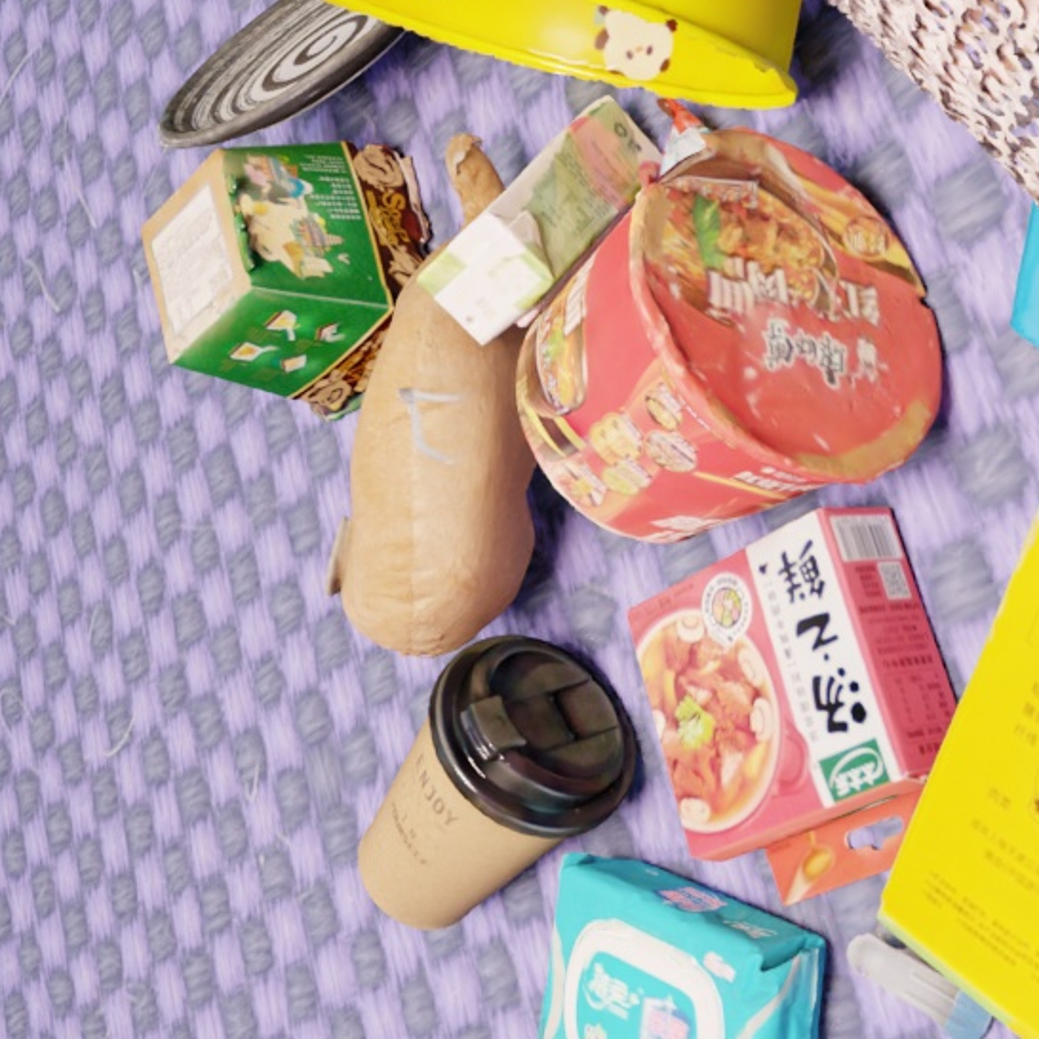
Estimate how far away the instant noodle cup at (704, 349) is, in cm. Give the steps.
Edges: (832, 167), (608, 530)
Real size across the line of sight ≈ 15.9 cm
Size in pixels = √((832 - 608)² + (530 - 167)²) = 427 px
Focal length ≈ 1750 px
Distance = focal length · real size / size in pixels = 1750 · 15.9 / 427 = 65.2 cm
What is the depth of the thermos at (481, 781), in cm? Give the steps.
Edges: (357, 863), (613, 689)
Real size across the line of sight ≈ 13.4 cm
Size in pixels = √((613 - 357)² + (863 - 689)²) = 310 px
Distance = focal length · real size / size in pixels = 1750 · 13.4 / 310 = 75.6 cm
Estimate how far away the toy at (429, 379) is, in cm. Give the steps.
Edges: (479, 140), (386, 651)
Real size across the line of sight ≈ 22.3 cm
Size in pixels = √((479 - 386)² + (651 - 140)²) = 519 px
Distance = focal length · real size / size in pixels = 1750 · 22.3 / 519 = 75.2 cm
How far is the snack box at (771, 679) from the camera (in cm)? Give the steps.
Edges: (746, 545), (859, 880)
Real size across the line of sight ≈ 13.4 cm
Size in pixels = √((859 - 746)² + (880 - 545)²) = 354 px
Distance = focal length · real size / size in pixels = 1750 · 13.4 / 354 = 66.2 cm
